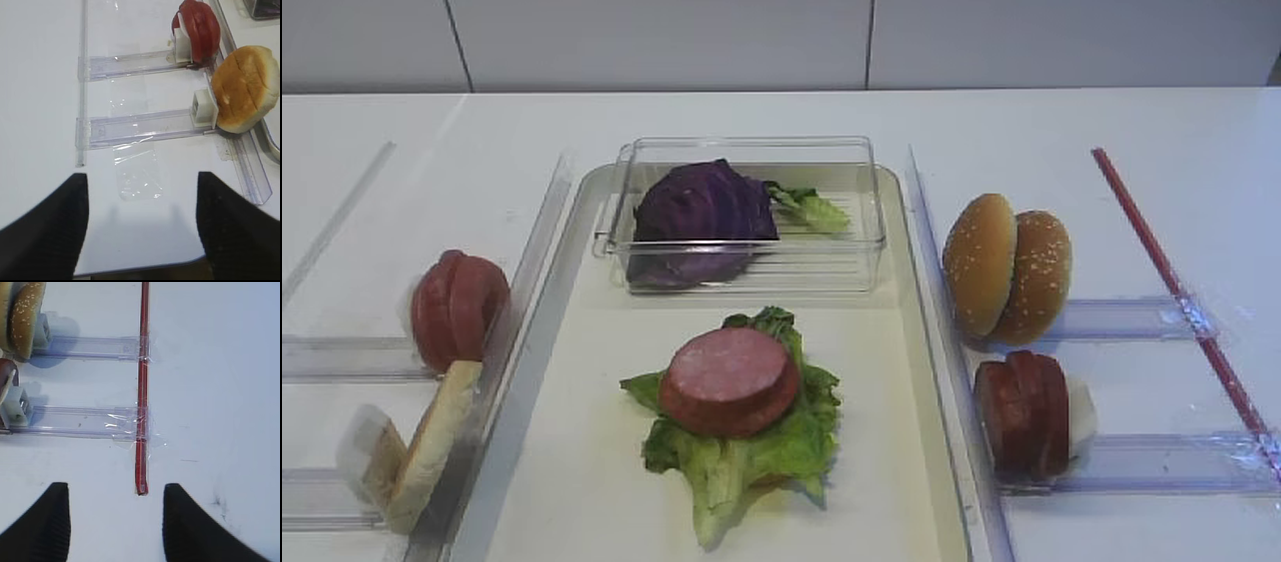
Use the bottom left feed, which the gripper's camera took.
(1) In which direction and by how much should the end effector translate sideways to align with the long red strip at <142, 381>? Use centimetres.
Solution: Around 3.1 cm right.
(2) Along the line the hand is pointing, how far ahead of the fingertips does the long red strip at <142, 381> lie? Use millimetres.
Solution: 268 mm from the fingertips.
